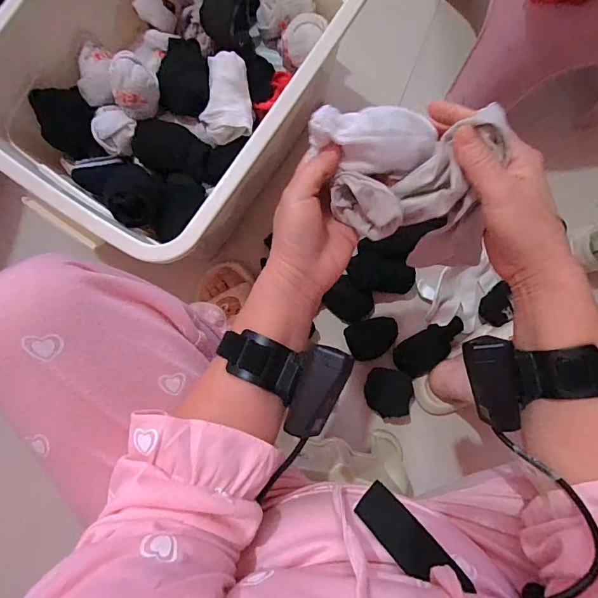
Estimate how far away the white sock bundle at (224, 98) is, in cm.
55.1
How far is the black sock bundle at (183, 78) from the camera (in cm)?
54.6
